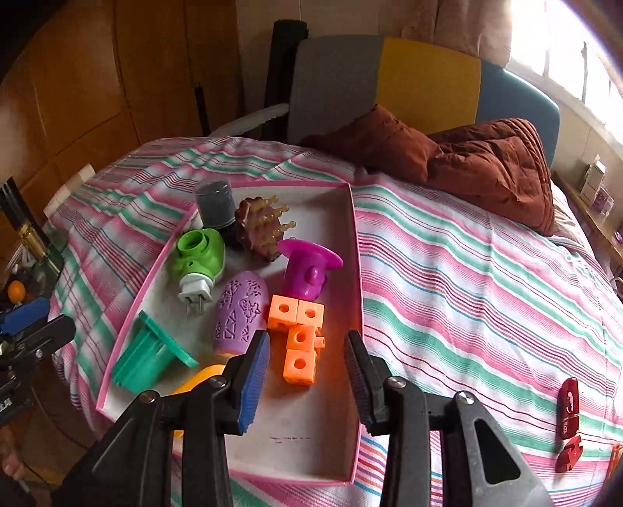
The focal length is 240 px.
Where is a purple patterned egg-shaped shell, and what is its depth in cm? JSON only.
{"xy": [240, 312], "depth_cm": 16.6}
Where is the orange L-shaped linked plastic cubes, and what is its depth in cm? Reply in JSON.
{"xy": [298, 335], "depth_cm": 16.3}
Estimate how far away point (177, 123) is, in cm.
87.7
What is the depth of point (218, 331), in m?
0.16
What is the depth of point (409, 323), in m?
0.19
